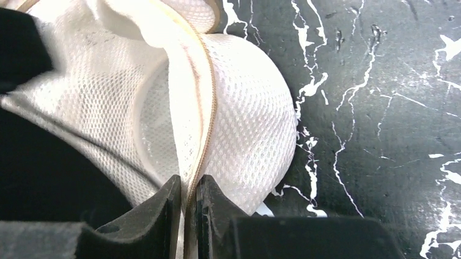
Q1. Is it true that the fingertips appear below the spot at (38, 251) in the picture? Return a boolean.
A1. False.

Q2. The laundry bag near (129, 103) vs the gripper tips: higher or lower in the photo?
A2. In the photo, the laundry bag near (129, 103) appears higher than the gripper tips.

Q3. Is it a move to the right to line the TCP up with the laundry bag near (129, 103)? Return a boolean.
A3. False

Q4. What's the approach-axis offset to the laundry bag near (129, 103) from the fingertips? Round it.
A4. 3 in or so.

